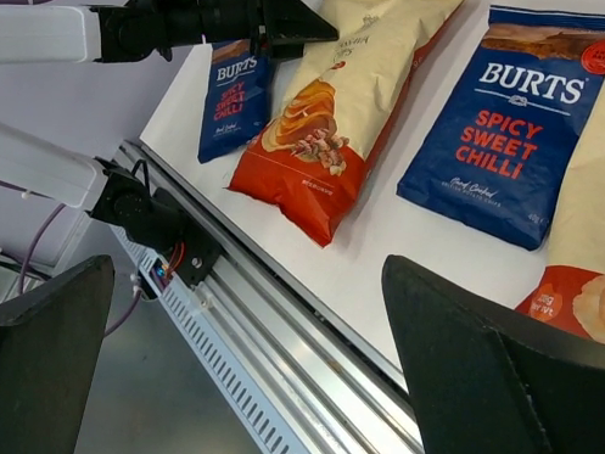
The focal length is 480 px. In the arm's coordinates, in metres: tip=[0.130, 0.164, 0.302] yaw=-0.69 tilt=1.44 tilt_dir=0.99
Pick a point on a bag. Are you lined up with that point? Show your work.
Bag: pixel (492, 160)
Spot straight below the gripper: (523, 376)
Error right in the image ≈ 0.028 m, ignoring height (the point only appears left of the landing spot because of the viewpoint)
Error up in the image ≈ 0.163 m
Image right, in the arm's axes = (cos(yaw), sin(yaw)) = (cos(-0.69), sin(-0.69)) = (0.771, -0.637)
Image up, in the arm's axes = (-sin(yaw), cos(yaw)) = (0.637, 0.771)
Move = error right · image right + error up · image up = 0.028 · (0.771, -0.637) + 0.163 · (0.637, 0.771) = (0.125, 0.108) m
New position = tip + move = (0.130, 0.164) + (0.125, 0.108) = (0.255, 0.272) m
Length of the move = √(0.125² + 0.108²) = 0.165 m
Lined up (within 0.02 m)? 0.165 ≥ 0.02, so no
